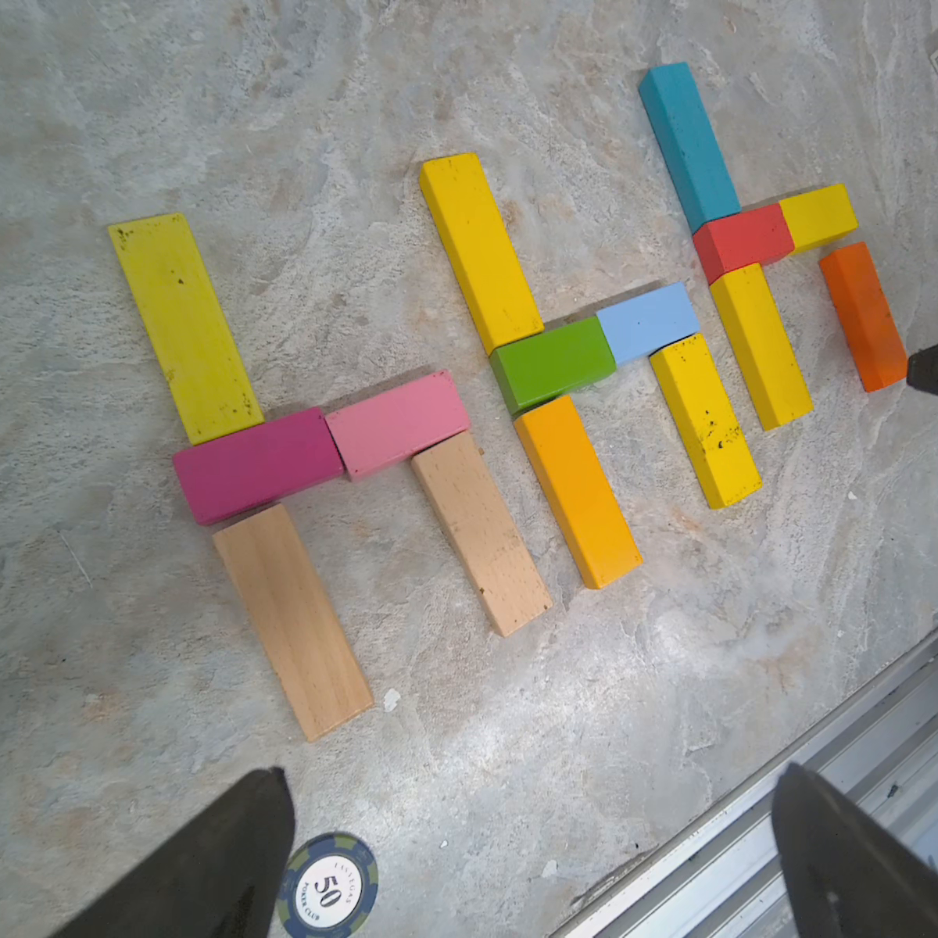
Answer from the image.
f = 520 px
Query: Gripper needs to face the pink block @ (407, 418). What's the shift across and up/down in millimeters? No need to be exact.
Result: Left by 59 mm, up by 6 mm.
Query: how should the end effector move to reach the green bar, relative to itself
Measure in millimeters. No need to be exact.
Result: Right by 10 mm, up by 21 mm, forward by 207 mm.
Query: Find the depth of the pink block @ (407, 418). Measure in millimeters. No need to be exact.
Result: ~244 mm.
